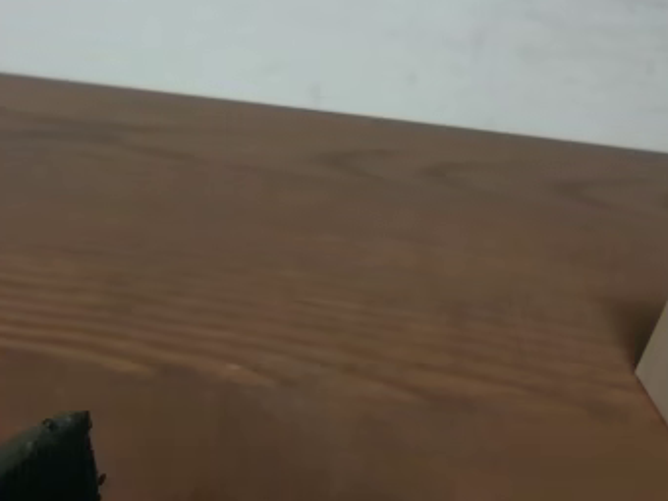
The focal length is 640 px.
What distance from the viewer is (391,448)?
29.9 centimetres

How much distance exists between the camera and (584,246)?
45.2 cm

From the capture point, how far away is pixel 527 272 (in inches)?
16.61

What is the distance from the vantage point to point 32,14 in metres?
0.597

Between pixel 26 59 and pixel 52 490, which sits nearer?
pixel 52 490

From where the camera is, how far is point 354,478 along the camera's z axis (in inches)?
11.25

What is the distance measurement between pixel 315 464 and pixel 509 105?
0.422 m

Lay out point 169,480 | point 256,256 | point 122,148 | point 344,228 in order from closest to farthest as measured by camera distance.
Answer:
point 169,480
point 256,256
point 344,228
point 122,148

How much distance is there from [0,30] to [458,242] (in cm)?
47.5

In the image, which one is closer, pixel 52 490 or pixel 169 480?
pixel 52 490

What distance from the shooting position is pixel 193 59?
1.984 feet

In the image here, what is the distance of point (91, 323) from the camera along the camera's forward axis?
356 millimetres

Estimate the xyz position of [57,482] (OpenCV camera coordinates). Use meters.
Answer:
(-0.037, 0.031, 0.091)

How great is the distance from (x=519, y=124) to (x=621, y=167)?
10.4cm

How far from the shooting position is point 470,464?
294 millimetres

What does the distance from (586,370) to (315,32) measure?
15.13 inches

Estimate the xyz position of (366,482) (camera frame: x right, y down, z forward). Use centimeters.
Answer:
(1.5, 10.1, 28.4)

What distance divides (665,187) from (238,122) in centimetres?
38.5

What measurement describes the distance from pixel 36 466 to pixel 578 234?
44.1 centimetres

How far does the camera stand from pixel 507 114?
600 mm

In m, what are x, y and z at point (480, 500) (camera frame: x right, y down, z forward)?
(0.064, 0.109, 0.279)

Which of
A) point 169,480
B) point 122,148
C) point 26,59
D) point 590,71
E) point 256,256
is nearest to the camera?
point 169,480

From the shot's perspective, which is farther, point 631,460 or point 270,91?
point 270,91
